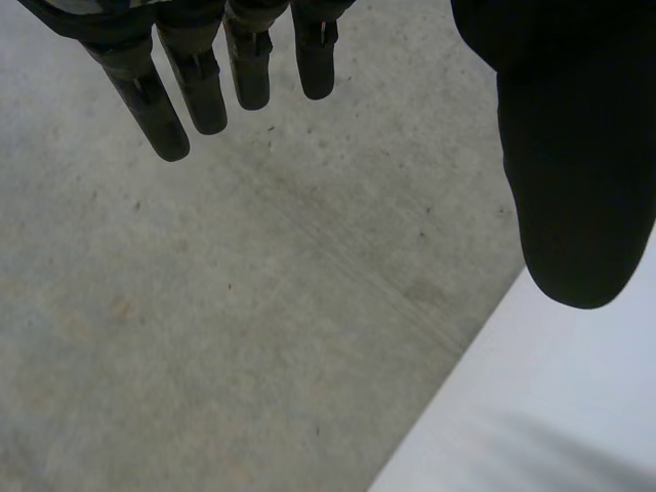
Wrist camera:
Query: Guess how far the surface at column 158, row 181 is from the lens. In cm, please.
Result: 56.5
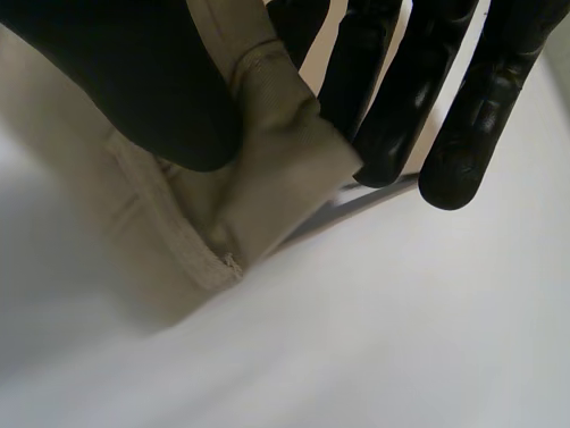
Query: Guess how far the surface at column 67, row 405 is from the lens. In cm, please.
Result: 18.4
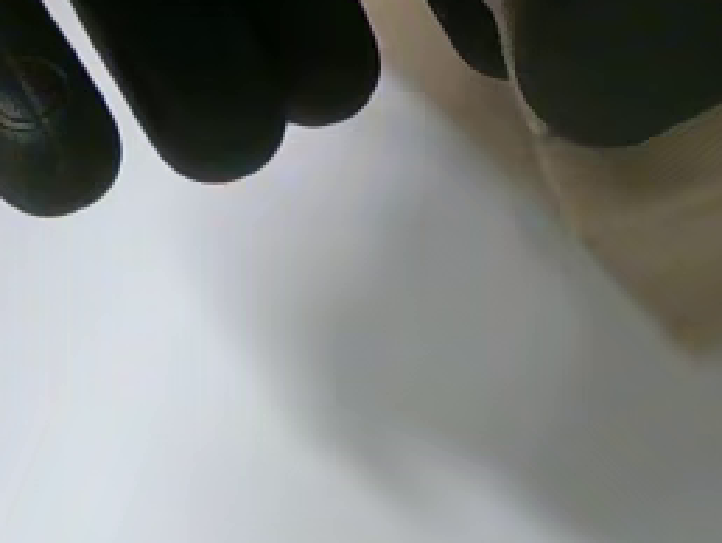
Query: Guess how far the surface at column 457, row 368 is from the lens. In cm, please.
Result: 22.7
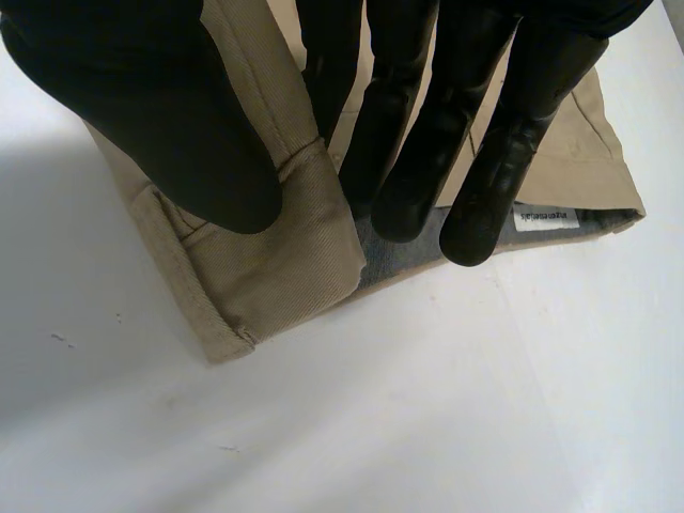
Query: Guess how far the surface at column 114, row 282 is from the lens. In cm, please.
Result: 13.2
